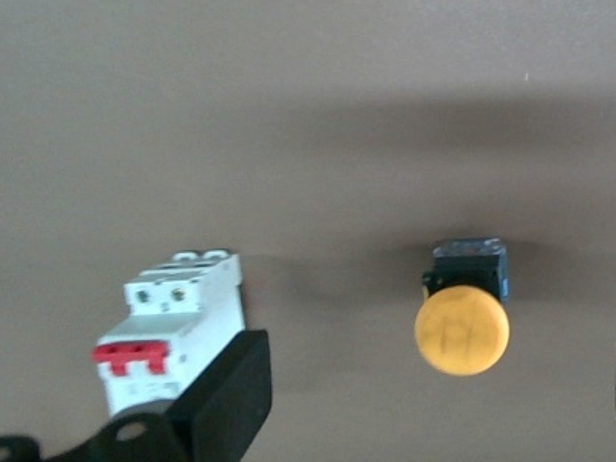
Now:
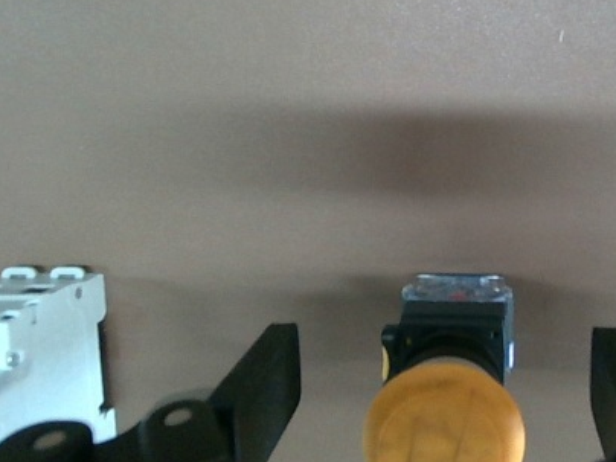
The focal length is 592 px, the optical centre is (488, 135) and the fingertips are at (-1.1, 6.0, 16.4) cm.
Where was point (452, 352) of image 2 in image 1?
[466, 283]
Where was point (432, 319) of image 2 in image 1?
[454, 267]
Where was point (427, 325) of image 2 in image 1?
[451, 271]
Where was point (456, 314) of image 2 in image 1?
[469, 263]
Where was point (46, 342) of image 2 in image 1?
[213, 297]
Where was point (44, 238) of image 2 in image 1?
[197, 228]
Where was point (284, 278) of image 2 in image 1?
[357, 249]
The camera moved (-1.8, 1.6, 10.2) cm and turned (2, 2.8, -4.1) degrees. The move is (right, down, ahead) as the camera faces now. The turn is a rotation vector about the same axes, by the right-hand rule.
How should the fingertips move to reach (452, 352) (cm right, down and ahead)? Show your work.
Same point in image 1: (466, 283)
Lens distortion: small
Corrected for the turn = (466, 283) rotated by (-2, -2.8, 4.1) degrees = (425, 303)
Shift in y = 303 - 352 = -49 px
Pixels from centre = 303 - 135 = 168 px
Depth = (focal length · move down - pixels from centre · move ahead) / shift = (592 · 1.6 - 168 · 10.2) / (-49) = (947.2 - 1713.6) / (-49) = -766.4 / (-49) = 15.6 cm
Right of the camera = (x - centre x) · depth / focal length = (452 - 488) · 15.6 / 592 = -0.9 cm
Down from the camera = (y - centre y) · depth / focal length = (352 - 135) · 15.6 / 592 = 5.7 cm
From the fingertips = (right, down, depth) - fingertips = (-0.9, 5.7, 15.6) - (-1.1, 6.0, 16.4) = (0.2, -0.3, -0.8) cm
If I closed now, would that point be between the fingertips? yes
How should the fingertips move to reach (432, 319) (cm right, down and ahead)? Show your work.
Same point in image 1: (454, 267)
Lens distortion: small
Corrected for the turn = (454, 267) rotated by (-2, -2.8, 4.1) degrees = (414, 286)
Shift in y = 286 - 319 = -33 px
Pixels from centre = 286 - 135 = 151 px
Depth = (focal length · move down - pixels from centre · move ahead) / shift = (592 · 1.6 - 151 · 10.2) / (-33) = (947.2 - 1540.2) / (-33) = -593 / (-33) = 18.0 cm
Right of the camera = (x - centre x) · depth / focal length = (432 - 488) · 18.0 / 592 = -1.7 cm
Down from the camera = (y - centre y) · depth / focal length = (319 - 135) · 18.0 / 592 = 5.6 cm
From the fingertips = (right, down, depth) - fingertips = (-1.7, 5.6, 18.0) - (-1.1, 6.0, 16.4) = (-0.6, -0.4, 1.6) cm
If I closed now, would that point be between the fingertips? no
